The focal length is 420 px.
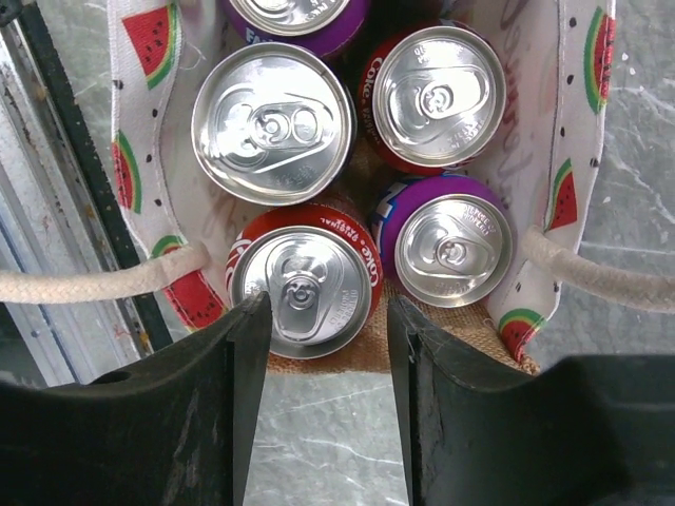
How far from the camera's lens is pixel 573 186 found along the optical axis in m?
0.150

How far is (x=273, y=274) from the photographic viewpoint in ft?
0.509

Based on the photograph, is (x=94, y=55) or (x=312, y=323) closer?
(x=312, y=323)

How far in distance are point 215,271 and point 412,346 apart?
10.6 cm

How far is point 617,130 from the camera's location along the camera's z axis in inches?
10.92

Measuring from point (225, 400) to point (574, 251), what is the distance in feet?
0.422

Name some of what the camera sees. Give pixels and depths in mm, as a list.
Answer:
- canvas bag (132, 179): 154 mm
- purple Fanta can (448, 248): 184 mm
- red Coke can (304, 295): 156 mm

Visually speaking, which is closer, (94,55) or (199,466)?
(199,466)

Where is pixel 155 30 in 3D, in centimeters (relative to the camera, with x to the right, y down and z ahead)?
(-6.8, -7.9, 14.8)

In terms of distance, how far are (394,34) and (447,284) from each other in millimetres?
109

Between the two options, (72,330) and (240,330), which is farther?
(72,330)

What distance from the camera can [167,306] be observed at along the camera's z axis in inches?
12.90

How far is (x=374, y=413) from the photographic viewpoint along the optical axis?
0.356 m

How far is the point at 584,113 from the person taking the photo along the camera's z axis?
0.141 meters

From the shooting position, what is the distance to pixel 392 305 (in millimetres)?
136

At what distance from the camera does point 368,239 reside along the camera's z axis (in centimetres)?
16.7

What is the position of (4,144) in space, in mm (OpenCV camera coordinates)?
(-241, -74, 290)

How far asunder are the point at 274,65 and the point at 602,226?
27.0 cm
